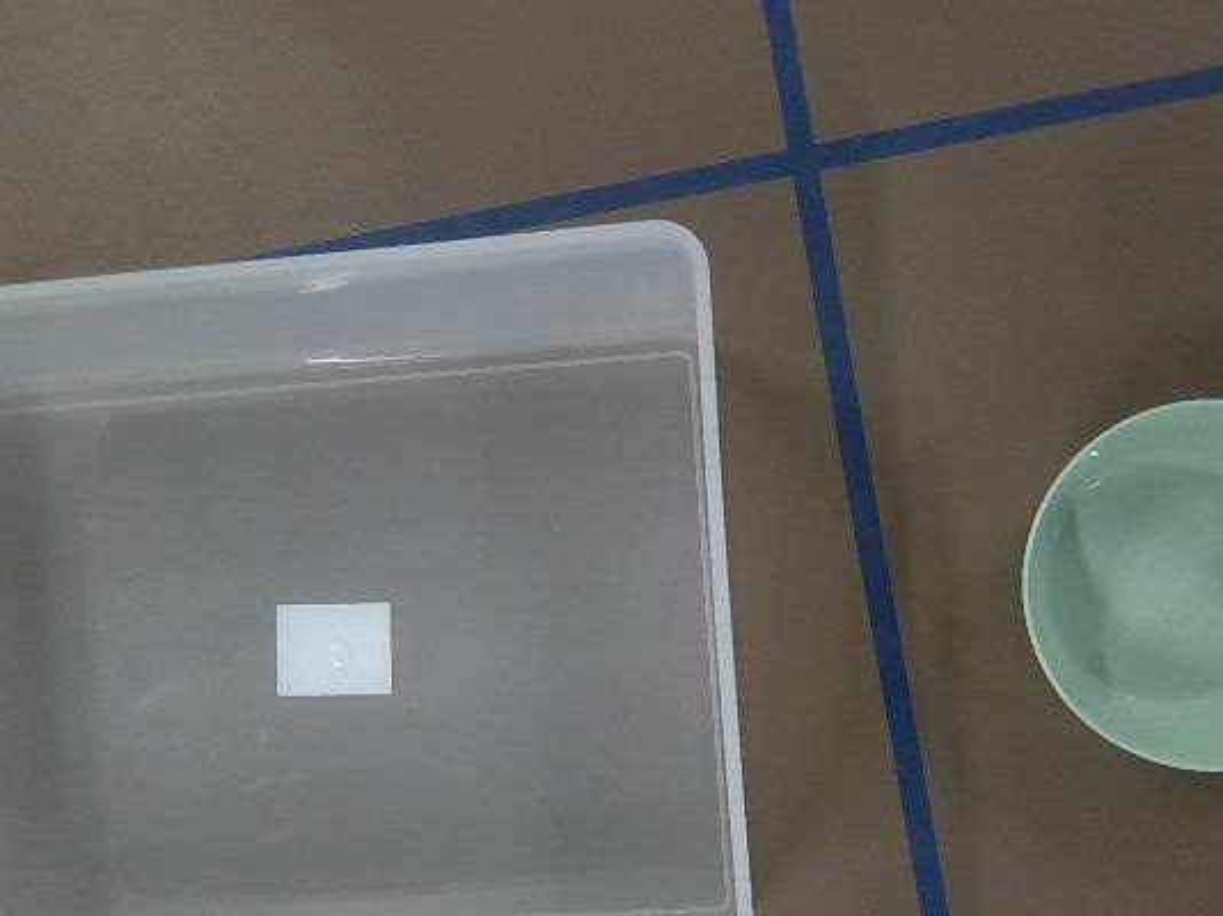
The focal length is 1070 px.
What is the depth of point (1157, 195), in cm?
38.5
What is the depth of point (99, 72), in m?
0.416
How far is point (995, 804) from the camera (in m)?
0.385
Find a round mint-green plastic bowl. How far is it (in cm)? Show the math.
Position in the image: (1210, 585)
Edge pixels: (1212, 399), (1212, 772)
Size in the image = 772 - 399 = 373 px
Actual size: about 12.1 cm
Depth = focal length * actual size / size in the image = 1070 * 12.1 / 373 = 34.7 cm
